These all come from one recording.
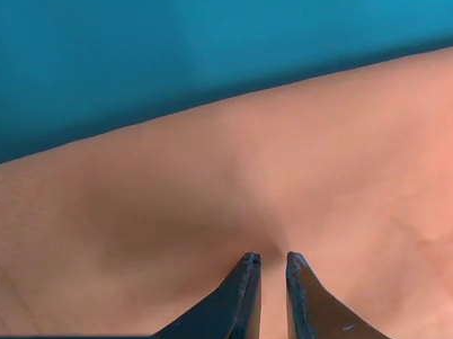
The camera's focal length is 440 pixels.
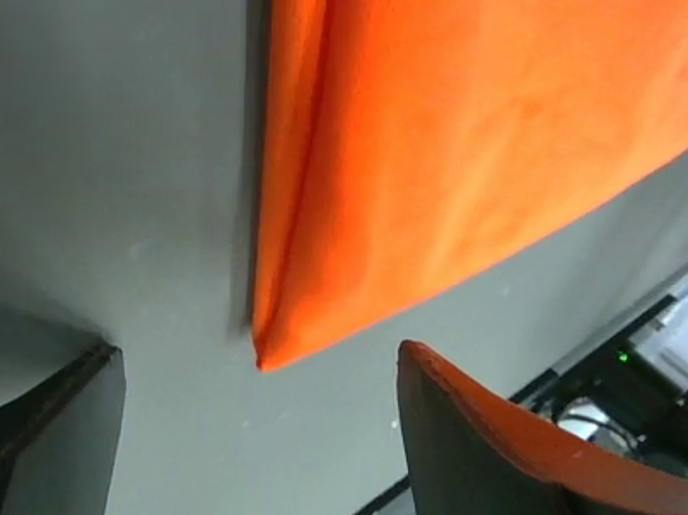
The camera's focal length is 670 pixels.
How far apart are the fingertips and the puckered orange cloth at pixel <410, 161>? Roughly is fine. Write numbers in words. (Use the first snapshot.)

Seven centimetres.

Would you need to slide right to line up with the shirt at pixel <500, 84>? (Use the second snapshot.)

Yes.

